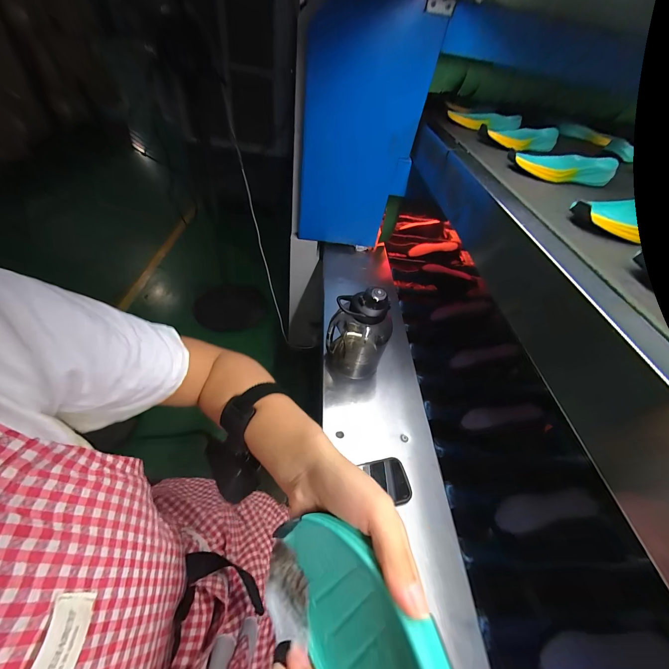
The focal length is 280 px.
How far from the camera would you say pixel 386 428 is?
0.612m

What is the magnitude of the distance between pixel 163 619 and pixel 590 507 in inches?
27.78

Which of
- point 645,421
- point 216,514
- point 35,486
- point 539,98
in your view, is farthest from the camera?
point 539,98

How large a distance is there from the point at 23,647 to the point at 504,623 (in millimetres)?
650

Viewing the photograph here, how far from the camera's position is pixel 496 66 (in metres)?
0.736

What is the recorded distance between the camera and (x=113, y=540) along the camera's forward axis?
188 millimetres

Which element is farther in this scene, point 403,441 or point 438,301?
point 438,301

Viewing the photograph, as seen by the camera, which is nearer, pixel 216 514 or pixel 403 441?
pixel 216 514

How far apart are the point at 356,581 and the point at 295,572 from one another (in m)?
0.047

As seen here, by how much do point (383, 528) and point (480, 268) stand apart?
33.89 inches

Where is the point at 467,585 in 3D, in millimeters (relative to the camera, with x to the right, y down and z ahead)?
(214, 405, 458)

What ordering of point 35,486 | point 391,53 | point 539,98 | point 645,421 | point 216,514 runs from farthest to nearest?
point 539,98, point 391,53, point 645,421, point 216,514, point 35,486

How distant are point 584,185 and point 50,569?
89.4 cm

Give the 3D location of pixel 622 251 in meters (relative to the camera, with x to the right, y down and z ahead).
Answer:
(0.383, -0.110, 0.377)

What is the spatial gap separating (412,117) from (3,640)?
1226 mm

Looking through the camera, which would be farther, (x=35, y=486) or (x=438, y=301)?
(x=438, y=301)

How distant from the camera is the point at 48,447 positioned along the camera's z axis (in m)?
0.162

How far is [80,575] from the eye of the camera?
0.163 m

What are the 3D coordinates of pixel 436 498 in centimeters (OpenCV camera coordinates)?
(19.4, 30.9, 53.7)

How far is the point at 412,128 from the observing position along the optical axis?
956mm

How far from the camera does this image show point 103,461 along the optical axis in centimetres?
20.5

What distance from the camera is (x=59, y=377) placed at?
174 mm

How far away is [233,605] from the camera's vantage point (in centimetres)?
35.5
